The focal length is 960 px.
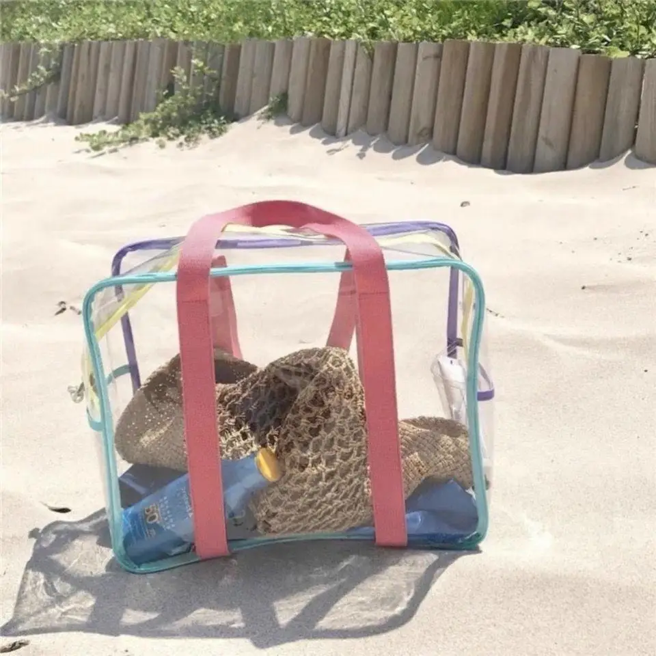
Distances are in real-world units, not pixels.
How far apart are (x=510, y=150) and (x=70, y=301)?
1.74 m

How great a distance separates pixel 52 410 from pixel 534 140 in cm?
212

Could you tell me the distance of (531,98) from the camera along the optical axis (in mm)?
3523

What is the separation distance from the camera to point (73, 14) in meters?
7.27

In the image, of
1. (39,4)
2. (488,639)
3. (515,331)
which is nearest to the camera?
(488,639)

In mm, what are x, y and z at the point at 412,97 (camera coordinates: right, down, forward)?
(347, -948, 3938)

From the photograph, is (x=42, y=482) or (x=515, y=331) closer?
(x=42, y=482)

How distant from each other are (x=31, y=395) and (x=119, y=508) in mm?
842

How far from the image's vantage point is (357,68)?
13.6ft

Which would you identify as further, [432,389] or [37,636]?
[432,389]

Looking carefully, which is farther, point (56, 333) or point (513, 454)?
point (56, 333)

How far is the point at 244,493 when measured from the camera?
60.8 inches

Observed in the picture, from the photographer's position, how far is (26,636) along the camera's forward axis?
147 cm

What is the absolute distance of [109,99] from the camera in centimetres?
583

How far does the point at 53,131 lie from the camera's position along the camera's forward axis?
584 centimetres

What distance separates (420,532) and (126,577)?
0.49 m

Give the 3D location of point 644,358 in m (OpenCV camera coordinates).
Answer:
(0.71, 0.07, 2.15)

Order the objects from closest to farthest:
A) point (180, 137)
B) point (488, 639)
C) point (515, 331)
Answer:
point (488, 639), point (515, 331), point (180, 137)

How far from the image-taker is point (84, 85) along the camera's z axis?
608 centimetres

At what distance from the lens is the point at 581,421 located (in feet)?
6.52

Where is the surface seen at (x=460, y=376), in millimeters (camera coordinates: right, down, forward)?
(253, 92, 1826)

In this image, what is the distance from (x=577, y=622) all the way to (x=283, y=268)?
0.68 meters

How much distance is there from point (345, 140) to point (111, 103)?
223 cm
